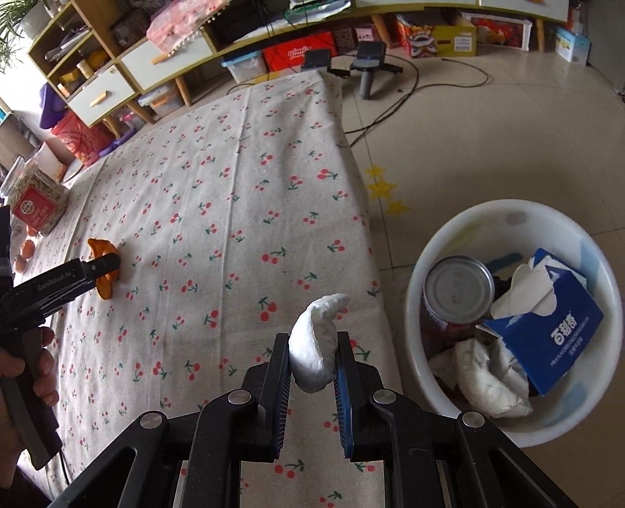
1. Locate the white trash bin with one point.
(441, 235)
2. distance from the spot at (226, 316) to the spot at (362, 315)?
About 9.8 cm, straight-line.
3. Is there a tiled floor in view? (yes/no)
yes
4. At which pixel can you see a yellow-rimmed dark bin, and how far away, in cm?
I can't spot any yellow-rimmed dark bin.
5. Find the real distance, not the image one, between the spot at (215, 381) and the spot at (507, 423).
It comes to 21.9 cm.
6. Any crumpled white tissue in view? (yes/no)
yes
